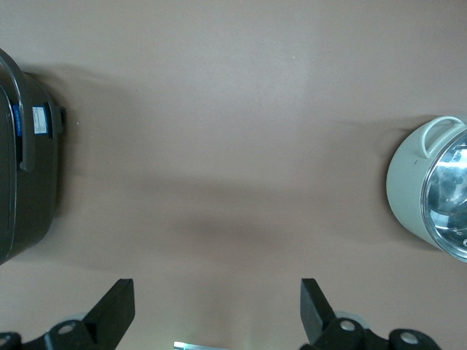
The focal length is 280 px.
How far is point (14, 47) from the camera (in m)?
0.54
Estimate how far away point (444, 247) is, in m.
0.46
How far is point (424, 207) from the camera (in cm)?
44.7
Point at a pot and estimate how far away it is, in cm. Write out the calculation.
Pixel: (408, 183)
Edge pixels: (426, 123), (426, 241)
Size in pixels = 241 − 123 = 118 px
Real size ≈ 20.1 cm
Depth = focal length × real size ÷ size in pixels = 280 × 20.1 ÷ 118 = 47.7 cm
